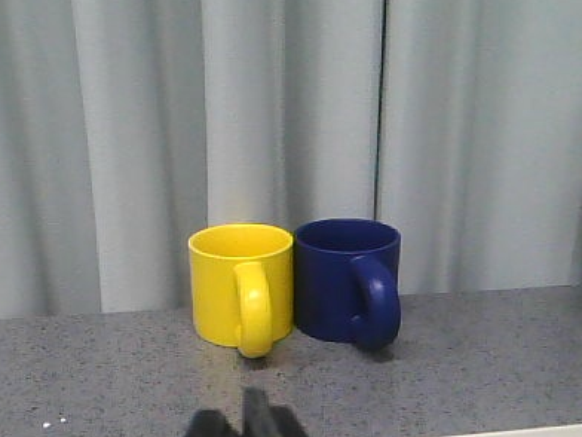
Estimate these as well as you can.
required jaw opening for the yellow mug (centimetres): 8.3
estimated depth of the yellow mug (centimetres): 57.1
